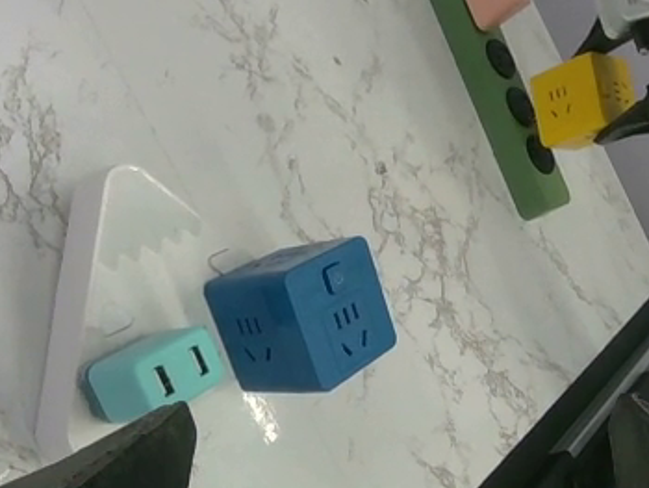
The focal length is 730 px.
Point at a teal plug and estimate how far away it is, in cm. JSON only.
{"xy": [167, 368], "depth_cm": 28.2}
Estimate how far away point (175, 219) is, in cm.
34.3
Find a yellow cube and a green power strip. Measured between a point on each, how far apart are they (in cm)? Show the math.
Yellow cube: pixel (579, 95), depth ~ 56.7 cm
Green power strip: pixel (484, 62), depth ~ 61.5 cm
Gap in the image plane ~ 8.1 cm
Depth gap = 61.5 - 56.7 = 4.8 cm
Distance = sqrt(gap in the image plane**2 + depth gap**2) = sqrt(8.1**2 + 4.8**2) = 9.4 cm
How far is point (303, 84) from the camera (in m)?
0.492
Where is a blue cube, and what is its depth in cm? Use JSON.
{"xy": [305, 321], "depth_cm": 32.1}
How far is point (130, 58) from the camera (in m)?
0.404
